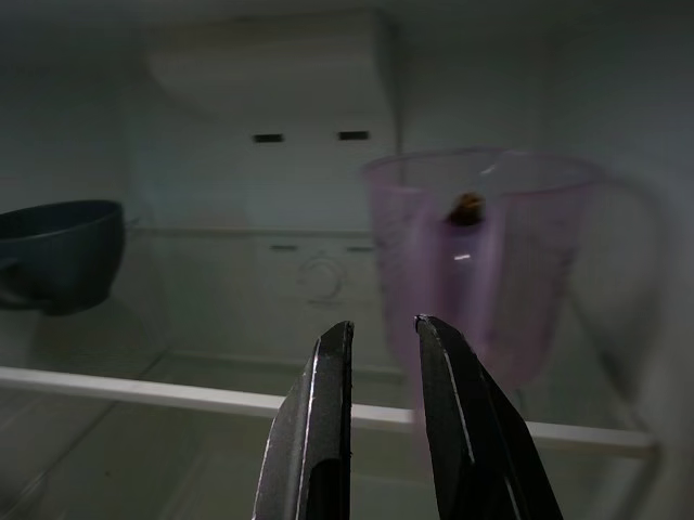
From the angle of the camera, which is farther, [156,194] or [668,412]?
[156,194]

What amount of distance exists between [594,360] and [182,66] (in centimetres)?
32.6

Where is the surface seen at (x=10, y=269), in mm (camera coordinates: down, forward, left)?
(8, 257, 198)

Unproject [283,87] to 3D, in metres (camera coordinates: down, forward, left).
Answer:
(-0.128, 0.333, 0.049)

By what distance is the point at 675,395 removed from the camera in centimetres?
16.7

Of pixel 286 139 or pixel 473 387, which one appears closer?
pixel 473 387

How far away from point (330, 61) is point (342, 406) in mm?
274

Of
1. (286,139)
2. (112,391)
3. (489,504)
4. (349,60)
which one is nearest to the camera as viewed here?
(489,504)

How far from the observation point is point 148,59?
0.31m

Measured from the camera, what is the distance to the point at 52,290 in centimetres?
28.6

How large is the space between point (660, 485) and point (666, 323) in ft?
0.21

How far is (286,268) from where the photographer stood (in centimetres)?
49.0

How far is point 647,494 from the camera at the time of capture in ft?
0.59

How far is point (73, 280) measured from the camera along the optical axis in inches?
11.66

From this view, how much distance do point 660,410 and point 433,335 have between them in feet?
0.47

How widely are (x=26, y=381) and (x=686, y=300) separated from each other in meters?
0.31

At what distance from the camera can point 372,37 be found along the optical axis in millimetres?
290

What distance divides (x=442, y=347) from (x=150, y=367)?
1.714 ft

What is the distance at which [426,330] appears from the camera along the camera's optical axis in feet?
0.32

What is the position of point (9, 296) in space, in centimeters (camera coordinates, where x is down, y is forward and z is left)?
(2.5, 26.7, 20.6)

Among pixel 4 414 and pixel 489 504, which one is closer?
pixel 489 504

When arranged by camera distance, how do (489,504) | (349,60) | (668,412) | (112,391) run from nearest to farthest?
(489,504)
(668,412)
(112,391)
(349,60)

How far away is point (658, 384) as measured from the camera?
0.586 feet
